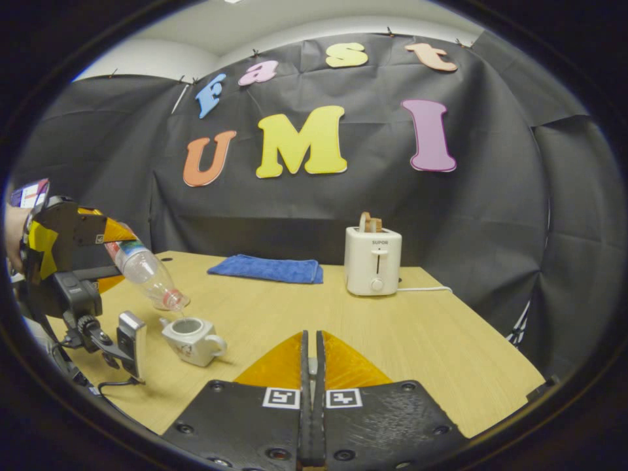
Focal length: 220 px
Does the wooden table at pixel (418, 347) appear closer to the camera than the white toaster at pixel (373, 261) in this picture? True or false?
true

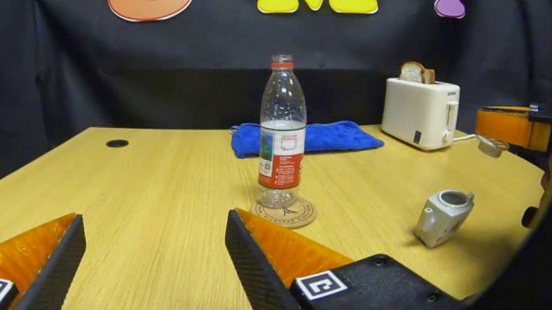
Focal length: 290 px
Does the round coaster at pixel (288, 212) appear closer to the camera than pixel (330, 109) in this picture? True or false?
true

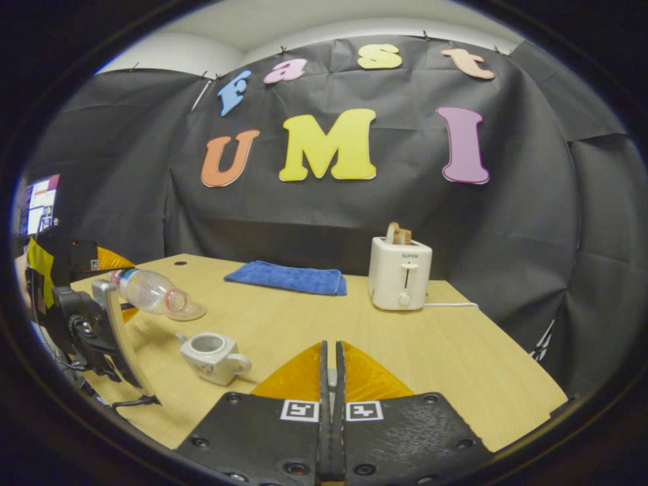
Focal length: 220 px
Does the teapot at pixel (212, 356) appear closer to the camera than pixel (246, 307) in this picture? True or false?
true

